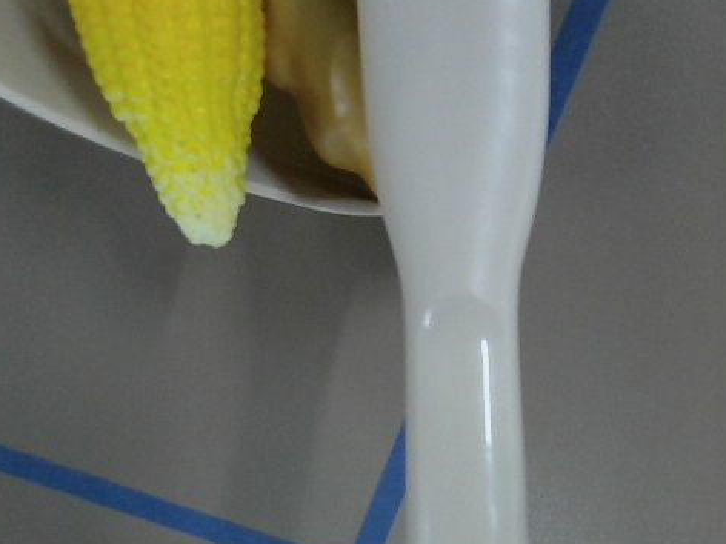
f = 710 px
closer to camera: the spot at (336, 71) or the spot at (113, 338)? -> the spot at (336, 71)
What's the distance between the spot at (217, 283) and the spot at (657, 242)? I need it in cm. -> 14.5 cm
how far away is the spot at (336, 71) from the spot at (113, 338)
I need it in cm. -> 13.2 cm
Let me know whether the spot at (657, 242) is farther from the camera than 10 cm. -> yes
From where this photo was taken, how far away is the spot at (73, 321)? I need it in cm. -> 24.9 cm
